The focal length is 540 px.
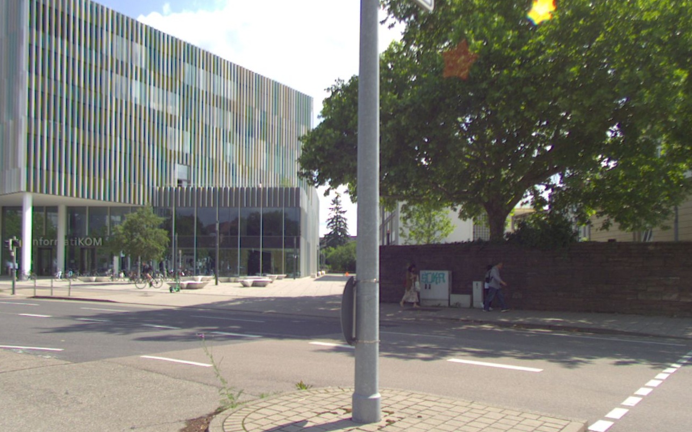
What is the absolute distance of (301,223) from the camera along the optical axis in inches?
2406

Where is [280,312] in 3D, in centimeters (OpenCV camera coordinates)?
(-240, 342, 1930)

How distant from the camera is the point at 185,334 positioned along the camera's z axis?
1150 centimetres

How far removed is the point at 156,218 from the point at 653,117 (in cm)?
3501

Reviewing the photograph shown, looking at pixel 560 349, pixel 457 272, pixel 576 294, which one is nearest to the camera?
pixel 560 349

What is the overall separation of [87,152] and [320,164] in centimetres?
4455

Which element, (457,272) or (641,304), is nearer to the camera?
(641,304)

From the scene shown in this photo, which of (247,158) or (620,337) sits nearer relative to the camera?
(620,337)

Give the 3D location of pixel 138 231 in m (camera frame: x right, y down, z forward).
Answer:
(-15.90, 1.16, 40.49)

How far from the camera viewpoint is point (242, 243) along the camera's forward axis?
60059mm

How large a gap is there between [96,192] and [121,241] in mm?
17992

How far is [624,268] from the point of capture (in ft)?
59.1

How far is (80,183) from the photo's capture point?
52857 mm

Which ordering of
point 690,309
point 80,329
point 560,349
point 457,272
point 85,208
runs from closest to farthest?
point 560,349
point 80,329
point 690,309
point 457,272
point 85,208

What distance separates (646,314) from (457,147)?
8038 mm

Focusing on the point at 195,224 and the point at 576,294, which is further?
the point at 195,224

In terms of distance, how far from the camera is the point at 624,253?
1806 centimetres

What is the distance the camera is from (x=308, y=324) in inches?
585

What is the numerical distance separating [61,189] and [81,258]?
11679 millimetres

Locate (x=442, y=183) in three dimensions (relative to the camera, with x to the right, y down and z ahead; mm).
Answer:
(4601, -1524, 26517)

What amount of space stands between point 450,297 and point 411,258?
7.44 ft

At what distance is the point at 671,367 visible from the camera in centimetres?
830

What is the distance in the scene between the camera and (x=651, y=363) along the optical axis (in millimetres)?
8754
